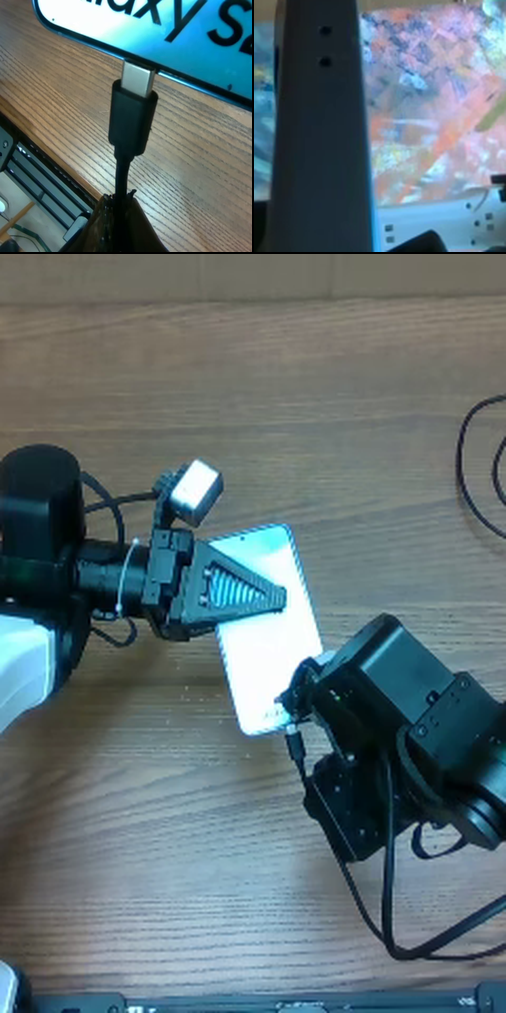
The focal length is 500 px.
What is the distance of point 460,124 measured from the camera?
46.92 inches

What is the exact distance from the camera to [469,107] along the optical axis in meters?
1.161

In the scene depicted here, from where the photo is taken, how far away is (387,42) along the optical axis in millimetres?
1027

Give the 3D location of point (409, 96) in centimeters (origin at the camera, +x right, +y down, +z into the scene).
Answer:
(6.1, -6.6, 112.1)

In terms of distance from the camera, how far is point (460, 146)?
1.235 m

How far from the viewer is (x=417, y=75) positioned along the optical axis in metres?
1.087

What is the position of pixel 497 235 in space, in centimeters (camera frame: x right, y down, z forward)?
(11.2, 10.5, 51.4)

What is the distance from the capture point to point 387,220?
1.602 ft

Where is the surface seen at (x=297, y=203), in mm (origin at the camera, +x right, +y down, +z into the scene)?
(-12, 11, 76)

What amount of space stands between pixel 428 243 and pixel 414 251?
0.035ft

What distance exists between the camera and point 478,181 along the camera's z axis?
1.313 meters

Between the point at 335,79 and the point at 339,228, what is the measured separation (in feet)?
0.091

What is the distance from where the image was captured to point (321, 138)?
83mm

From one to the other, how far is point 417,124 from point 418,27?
25.4 centimetres

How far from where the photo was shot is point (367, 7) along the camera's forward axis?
958mm
